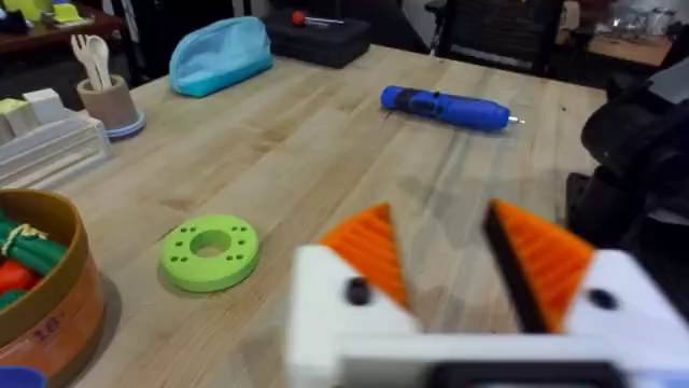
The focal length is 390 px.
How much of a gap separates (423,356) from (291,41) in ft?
2.680

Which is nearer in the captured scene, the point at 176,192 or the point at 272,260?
the point at 272,260

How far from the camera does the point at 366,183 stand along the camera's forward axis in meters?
0.494

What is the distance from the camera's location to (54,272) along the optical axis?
23.3 cm

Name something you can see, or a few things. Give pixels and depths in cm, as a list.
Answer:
- blue screwdriver [444,108]: 61.8 cm

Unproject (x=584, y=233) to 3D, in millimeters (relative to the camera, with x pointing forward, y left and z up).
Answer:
(423, -262, -38)

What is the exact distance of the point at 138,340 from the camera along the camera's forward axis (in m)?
0.309

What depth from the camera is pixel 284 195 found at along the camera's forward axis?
1.524ft

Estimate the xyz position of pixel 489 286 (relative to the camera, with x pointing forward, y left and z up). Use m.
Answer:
(0.374, -0.141, -0.084)

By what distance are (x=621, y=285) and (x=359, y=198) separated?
362mm

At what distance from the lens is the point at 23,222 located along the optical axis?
0.305 meters

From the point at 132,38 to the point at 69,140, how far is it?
97.35 inches

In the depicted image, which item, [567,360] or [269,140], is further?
[269,140]

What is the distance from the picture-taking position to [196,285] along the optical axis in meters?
0.339

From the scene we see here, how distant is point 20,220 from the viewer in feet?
0.998

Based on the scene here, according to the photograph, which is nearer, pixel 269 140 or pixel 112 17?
pixel 269 140

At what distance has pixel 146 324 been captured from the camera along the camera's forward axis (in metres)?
0.319

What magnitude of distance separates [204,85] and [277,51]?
242 mm
